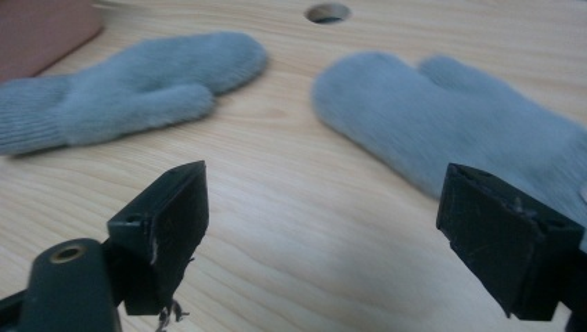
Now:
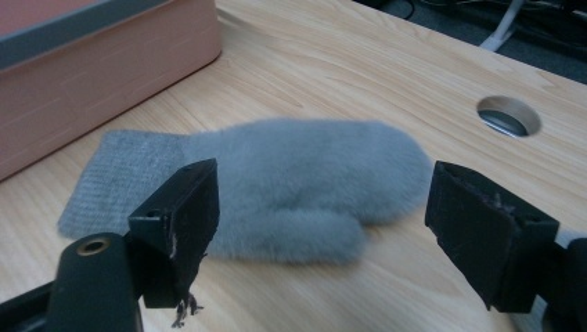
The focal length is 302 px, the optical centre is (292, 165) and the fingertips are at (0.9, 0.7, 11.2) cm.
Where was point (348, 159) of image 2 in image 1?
[193, 52]
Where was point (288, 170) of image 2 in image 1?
[148, 66]
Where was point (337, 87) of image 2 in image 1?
[200, 27]
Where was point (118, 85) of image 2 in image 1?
[8, 56]
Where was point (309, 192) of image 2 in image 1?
[165, 78]
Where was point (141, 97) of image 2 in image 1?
[35, 68]
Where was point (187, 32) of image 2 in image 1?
[62, 7]
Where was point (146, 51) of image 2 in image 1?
[27, 25]
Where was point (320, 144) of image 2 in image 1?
[172, 48]
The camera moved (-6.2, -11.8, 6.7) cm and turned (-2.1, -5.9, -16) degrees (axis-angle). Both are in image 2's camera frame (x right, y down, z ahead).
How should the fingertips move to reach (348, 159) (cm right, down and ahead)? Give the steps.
In image 1: (193, 52)
Lens distortion: small
Without the rotation = (193, 52) rotated by (2.1, 5.9, 16) degrees = (261, 23)
Shift in y = 23 - 159 = -136 px
Pixels from centre = 23 - 165 = -142 px
Depth = (focal length · move down - pixels from centre · move ahead) / shift = (302 · (-11.8) - (-142) · 6.7) / (-136) = (-3563.6 - (-951.4)) / (-136) = -2612.2 / (-136) = 19.2 cm
Right of the camera = (x - centre x) · depth / focal length = (348 - 292) · 19.2 / 302 = 3.6 cm
Down from the camera = (y - centre y) · depth / focal length = (159 - 165) · 19.2 / 302 = -0.4 cm
Offset = (right, down, depth) - fingertips = (3.6, -0.4, 19.2) - (0.9, 0.7, 11.2) = (2.7, -1.1, 8.0) cm
Between the fingers? no
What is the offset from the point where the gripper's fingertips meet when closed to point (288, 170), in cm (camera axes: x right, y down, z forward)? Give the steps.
In image 1: (148, 66)
Lens distortion: small
Without the rotation = (148, 66) rotated by (2.1, 5.9, 16) degrees = (215, 27)
Shift in y = 27 - 170 = -143 px
Pixels from centre = 27 - 165 = -138 px
Depth = (focal length · move down - pixels from centre · move ahead) / shift = (302 · (-11.8) - (-138) · 6.7) / (-143) = (-3563.6 - (-924.6)) / (-143) = -2639 / (-143) = 18.5 cm
Right of the camera = (x - centre x) · depth / focal length = (288 - 292) · 18.5 / 302 = -0.2 cm
Down from the camera = (y - centre y) · depth / focal length = (170 - 165) · 18.5 / 302 = 0.3 cm
Offset = (right, down, depth) - fingertips = (-0.2, 0.3, 18.5) - (0.9, 0.7, 11.2) = (-1.1, -0.4, 7.3) cm
Between the fingers? no
